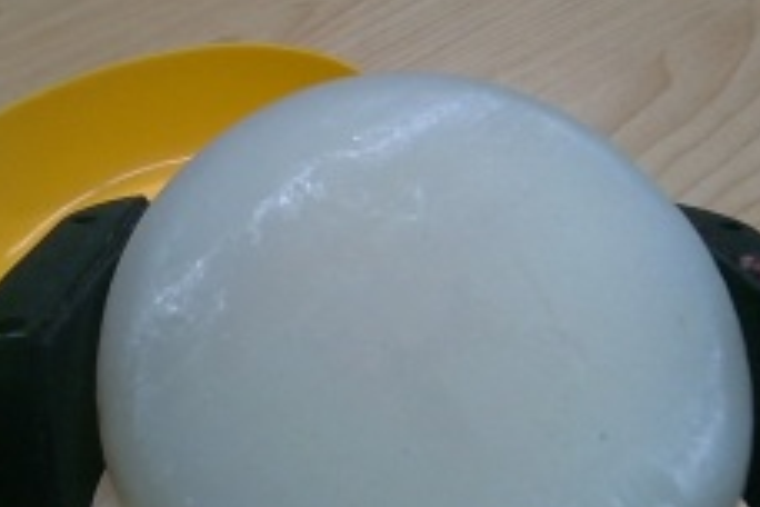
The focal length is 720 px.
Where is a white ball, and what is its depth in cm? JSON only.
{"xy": [425, 381], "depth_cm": 6.5}
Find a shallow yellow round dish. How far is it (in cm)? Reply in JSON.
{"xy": [91, 145], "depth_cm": 19.2}
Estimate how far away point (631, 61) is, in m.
0.272
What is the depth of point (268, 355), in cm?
6.7
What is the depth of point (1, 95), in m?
0.252
